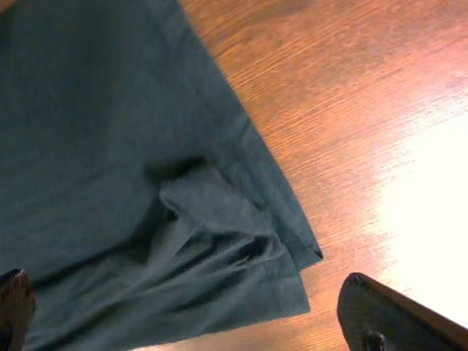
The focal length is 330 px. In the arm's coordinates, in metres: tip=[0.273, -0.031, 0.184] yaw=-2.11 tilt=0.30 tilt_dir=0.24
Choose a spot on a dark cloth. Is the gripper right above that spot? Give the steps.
Dark cloth: at (73, 165)
Spot straight below the gripper: (235, 160)
Offset right in the picture ≈ -0.156 m
Offset up in the picture ≈ -0.013 m
Picture right, in the arm's axes = (cos(yaw), sin(yaw)) = (cos(-2.11), sin(-2.11)) = (-0.513, -0.858)
Picture up, in the arm's axes = (-sin(yaw), cos(yaw)) = (0.858, -0.513)
Move = offset right · picture right + offset up · picture up = -0.156 · (-0.513, -0.858) + (-0.013) · (0.858, -0.513) = (0.069, 0.141) m
Goal = tip + move = (0.273, -0.031) + (0.069, 0.141) = (0.342, 0.110) m
Length of the move = √(0.069² + 0.141²) = 0.157 m
Lined up (within 0.02 m)? 0.157 ≥ 0.02, so no
